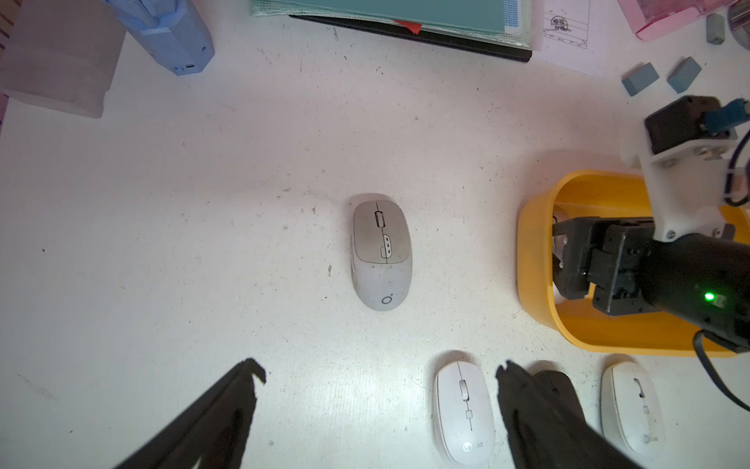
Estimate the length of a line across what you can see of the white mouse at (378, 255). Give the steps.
Physical span ≈ 6.0 cm
Edges: (351, 256), (411, 255)
Span in the image = √((411 - 351)² + (256 - 255)²) = 60 px
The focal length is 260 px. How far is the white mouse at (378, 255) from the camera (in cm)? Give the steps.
Distance from the camera = focal length × physical span / span in the image = 260 × 6.0 / 60 = 26.0 cm
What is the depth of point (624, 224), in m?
0.201
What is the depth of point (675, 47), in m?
0.368
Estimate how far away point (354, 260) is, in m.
0.255
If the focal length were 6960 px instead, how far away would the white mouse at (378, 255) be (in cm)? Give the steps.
Distance from the camera = focal length × physical span / span in the image = 6960 × 6.0 / 60 = 696.0 cm
